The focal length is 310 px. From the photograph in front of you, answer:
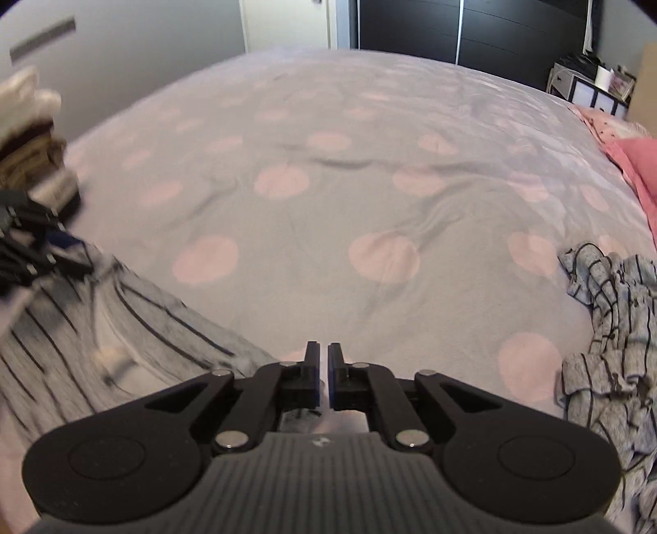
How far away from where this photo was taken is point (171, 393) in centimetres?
7.2

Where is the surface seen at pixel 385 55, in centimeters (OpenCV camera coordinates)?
(25.9, -95.3, 105.5)

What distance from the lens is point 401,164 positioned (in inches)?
16.25

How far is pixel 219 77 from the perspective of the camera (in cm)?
89.9

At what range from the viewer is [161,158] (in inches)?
18.61

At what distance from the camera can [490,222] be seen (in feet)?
1.09

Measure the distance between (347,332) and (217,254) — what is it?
161mm

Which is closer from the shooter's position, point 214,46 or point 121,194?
point 121,194

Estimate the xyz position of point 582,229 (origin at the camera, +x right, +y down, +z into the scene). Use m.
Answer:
(0.372, -0.069, 0.324)

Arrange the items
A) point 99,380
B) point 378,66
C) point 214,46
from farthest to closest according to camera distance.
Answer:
point 214,46
point 378,66
point 99,380

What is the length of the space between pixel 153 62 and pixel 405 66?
5.453 ft

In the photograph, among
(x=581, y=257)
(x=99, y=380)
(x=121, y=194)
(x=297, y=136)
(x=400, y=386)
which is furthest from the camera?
(x=297, y=136)

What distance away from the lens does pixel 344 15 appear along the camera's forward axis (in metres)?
1.64

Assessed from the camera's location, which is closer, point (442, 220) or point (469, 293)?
point (469, 293)

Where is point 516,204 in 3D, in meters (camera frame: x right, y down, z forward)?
(0.262, -0.100, 0.356)

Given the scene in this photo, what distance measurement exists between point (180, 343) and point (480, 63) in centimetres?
232.8

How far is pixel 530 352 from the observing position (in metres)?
0.22

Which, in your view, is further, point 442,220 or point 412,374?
point 442,220

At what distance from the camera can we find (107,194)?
0.41 m

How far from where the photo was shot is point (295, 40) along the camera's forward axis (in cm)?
192.5

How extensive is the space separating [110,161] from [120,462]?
0.68 m

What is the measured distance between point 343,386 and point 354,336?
156 mm

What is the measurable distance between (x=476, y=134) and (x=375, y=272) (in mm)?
423
